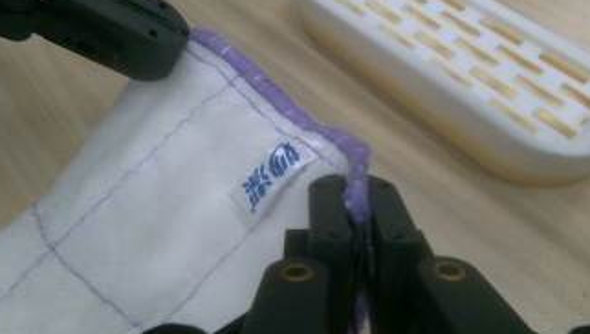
Prompt: At what distance from the camera does the small blue-lettered label at (273,175) appear? Tell me briefly.
Response: Roughly 0.105 m from the viewpoint.

Prompt: Length of the straight line joining the small blue-lettered label at (273,175) and the spot at (539,6)? Tell me briefly.
Response: 0.183 m

Prompt: depth of the spot at (218,65)
Tell me briefly.
Response: Around 0.127 m.

Prompt: Find the depth of the spot at (220,46). Tell me briefly.
Response: 0.130 m or so.

